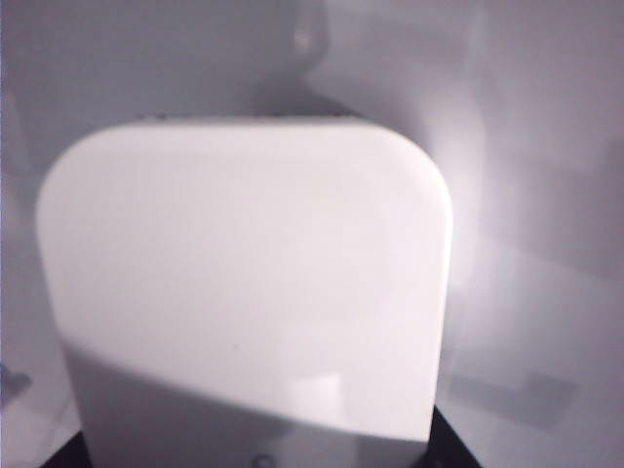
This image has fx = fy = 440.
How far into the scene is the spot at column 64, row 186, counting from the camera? 6.3 centimetres
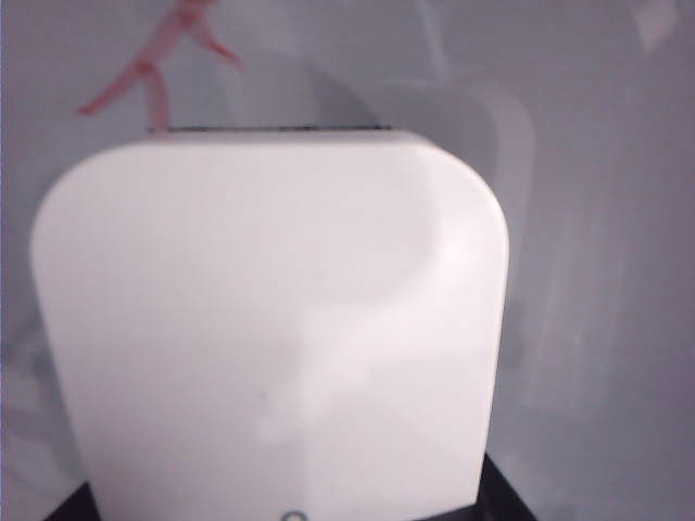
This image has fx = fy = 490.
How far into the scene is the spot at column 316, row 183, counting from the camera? 6.5 centimetres
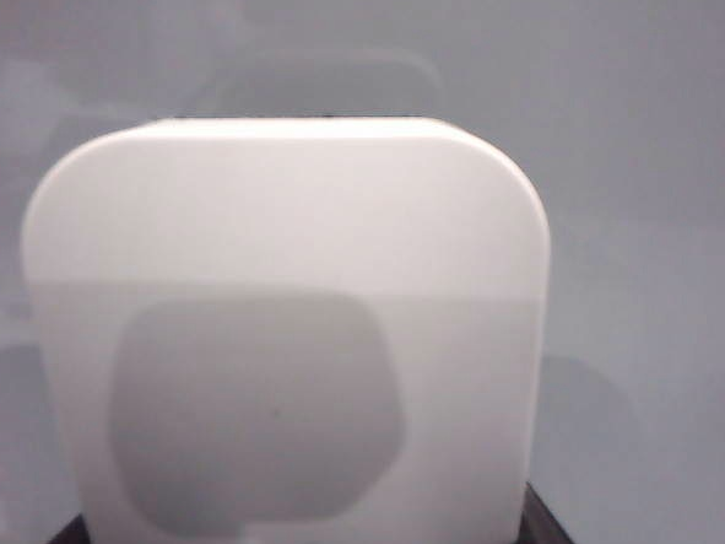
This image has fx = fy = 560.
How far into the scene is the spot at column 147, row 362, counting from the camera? 7.1 centimetres
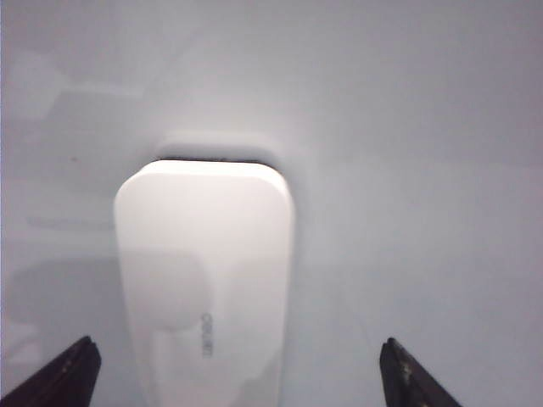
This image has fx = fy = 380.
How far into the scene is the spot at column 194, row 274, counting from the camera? 13.7 centimetres
